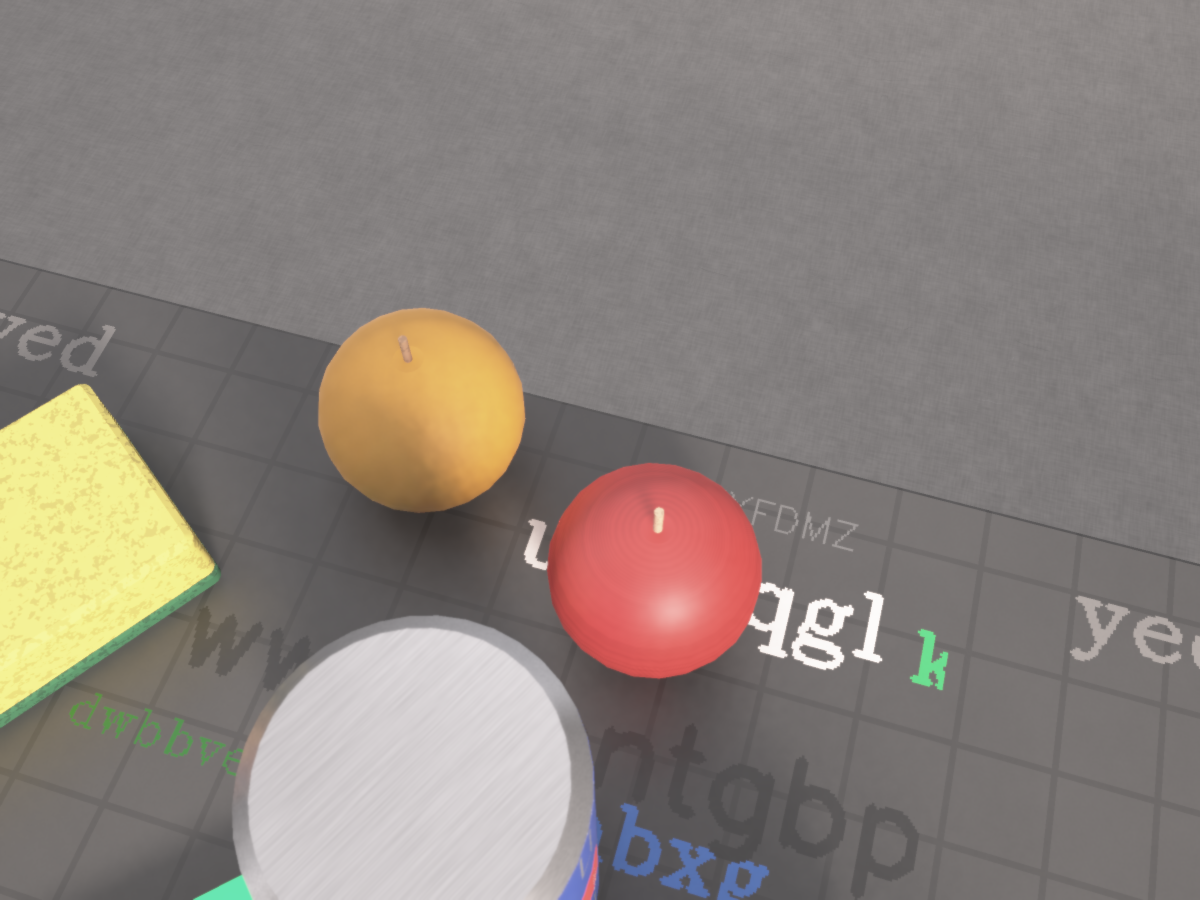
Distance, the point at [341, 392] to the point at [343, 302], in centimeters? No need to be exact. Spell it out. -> One hundred seven centimetres.
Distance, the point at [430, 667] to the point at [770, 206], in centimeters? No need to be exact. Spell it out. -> One hundred twenty-eight centimetres.
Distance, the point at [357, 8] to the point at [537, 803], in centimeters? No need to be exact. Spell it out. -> One hundred fifty-nine centimetres.
